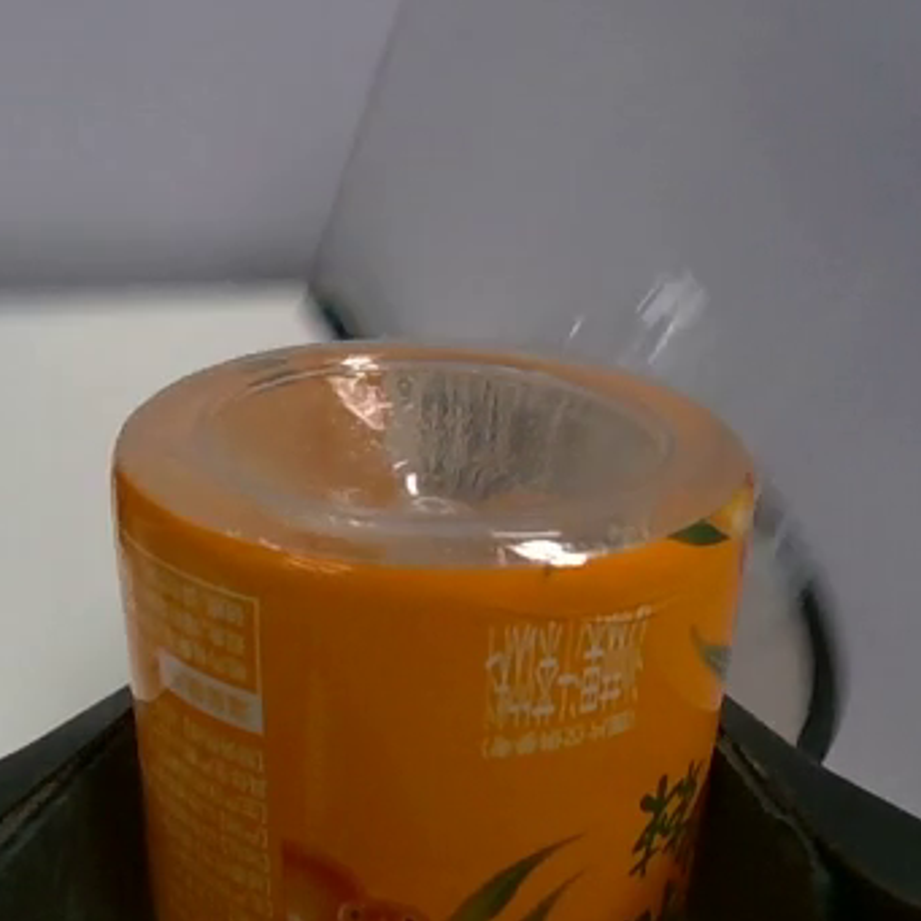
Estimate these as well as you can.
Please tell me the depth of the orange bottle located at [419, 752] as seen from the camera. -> 3.3 in
